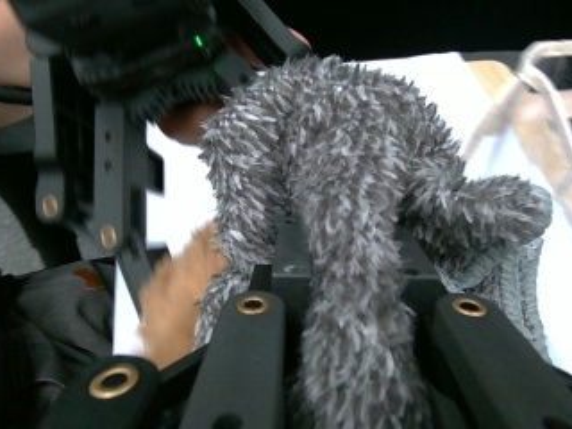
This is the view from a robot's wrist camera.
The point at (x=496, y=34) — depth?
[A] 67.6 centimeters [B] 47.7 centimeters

A

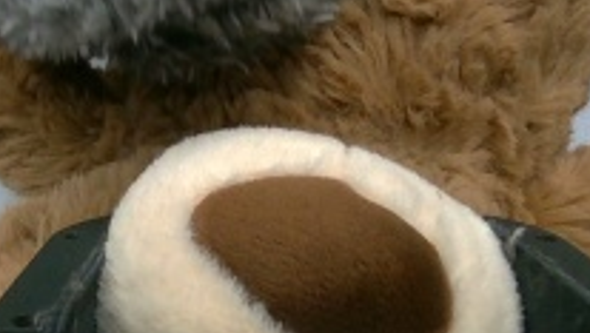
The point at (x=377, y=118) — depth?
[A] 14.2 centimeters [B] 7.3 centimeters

A

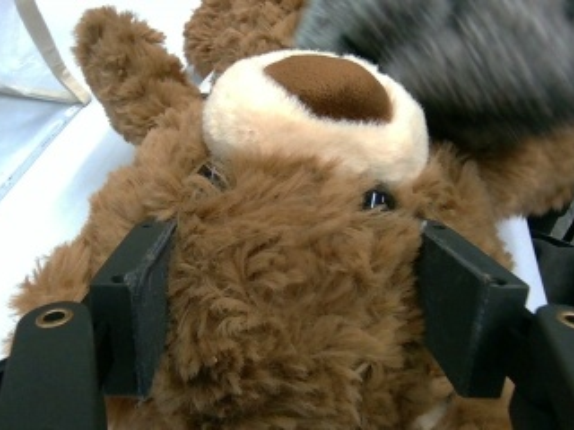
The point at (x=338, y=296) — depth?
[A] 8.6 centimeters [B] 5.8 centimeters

A

